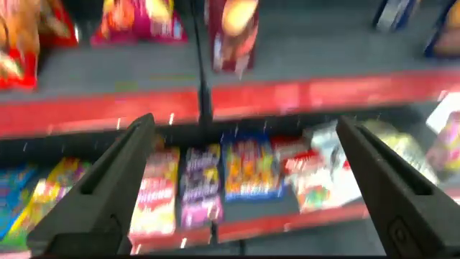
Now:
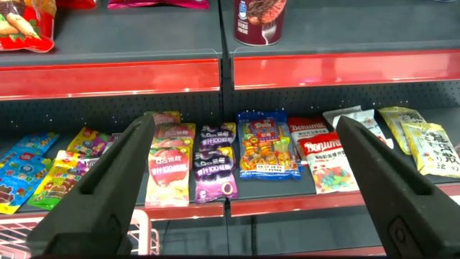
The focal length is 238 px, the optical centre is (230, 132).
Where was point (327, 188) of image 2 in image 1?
[310, 206]
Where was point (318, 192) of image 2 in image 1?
[302, 211]
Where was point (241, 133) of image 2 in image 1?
[225, 154]
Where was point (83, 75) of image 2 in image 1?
[66, 109]
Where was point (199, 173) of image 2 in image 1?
[185, 197]
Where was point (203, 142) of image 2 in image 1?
[188, 166]
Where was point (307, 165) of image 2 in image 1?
[290, 184]
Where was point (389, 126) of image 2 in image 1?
hidden
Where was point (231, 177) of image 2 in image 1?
[217, 200]
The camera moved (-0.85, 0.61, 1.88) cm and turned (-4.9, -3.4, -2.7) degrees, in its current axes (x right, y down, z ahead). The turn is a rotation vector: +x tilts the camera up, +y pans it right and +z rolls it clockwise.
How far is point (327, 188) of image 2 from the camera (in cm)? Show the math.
In image 1: (310, 206)
Lens distortion: small
Without the rotation = (310, 206) rotated by (4.9, 3.4, 2.7) degrees = (321, 190)
Disparity in x = 321 - 327 = -6 px, too small to triangulate
Depth ≈ 63.5 cm
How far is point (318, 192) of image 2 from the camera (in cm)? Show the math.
In image 1: (302, 211)
Lens distortion: small
Without the rotation = (302, 211) rotated by (4.9, 3.4, 2.7) degrees = (312, 194)
Disparity in x = 312 - 318 = -6 px, too small to triangulate
Depth ≈ 63.5 cm
